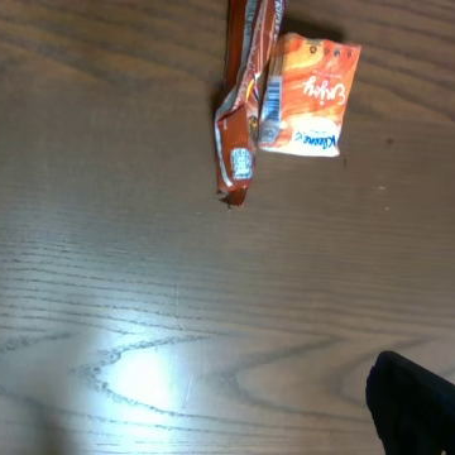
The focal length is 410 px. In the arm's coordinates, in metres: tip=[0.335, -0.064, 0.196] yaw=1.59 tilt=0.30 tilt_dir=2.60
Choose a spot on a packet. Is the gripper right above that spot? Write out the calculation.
Packet: pixel (312, 67)
Spot straight below the gripper: (124, 218)
Offset right in the picture: about 0.118 m
Offset up in the picture: about 0.101 m
Picture right, in the arm's axes = (cos(yaw), sin(yaw)) = (cos(1.59), sin(1.59)) = (-0.019, 1.000)
Picture up, in the arm's axes = (-sin(yaw), cos(yaw)) = (-1.000, -0.019)
Move = offset right * picture right + offset up * picture up = 0.118 * (-0.019, 1.000) + 0.101 * (-1.000, -0.019) = (-0.103, 0.116) m
New position = tip + move = (0.335, -0.064) + (-0.103, 0.116) = (0.232, 0.052) m
Length of the move = sqrt((-0.103)^2 + 0.116^2) = 0.155 m
Lined up (within 0.02 m)? 0.155 >= 0.02, so no
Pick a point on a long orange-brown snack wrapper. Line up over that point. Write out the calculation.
Long orange-brown snack wrapper: pixel (253, 20)
Spot straight below the gripper: (124, 218)
Offset right in the picture: about 0.078 m
Offset up in the picture: about 0.127 m
Picture right, in the arm's axes = (cos(yaw), sin(yaw)) = (cos(1.59), sin(1.59)) = (-0.019, 1.000)
Picture up, in the arm's axes = (-sin(yaw), cos(yaw)) = (-1.000, -0.019)
Move = offset right * picture right + offset up * picture up = 0.078 * (-0.019, 1.000) + 0.127 * (-1.000, -0.019) = (-0.128, 0.076) m
New position = tip + move = (0.335, -0.064) + (-0.128, 0.076) = (0.207, 0.012) m
Length of the move = sqrt((-0.128)^2 + 0.076^2) = 0.149 m
Lined up to begin with (within 0.02 m)? 0.149 >= 0.02, so no
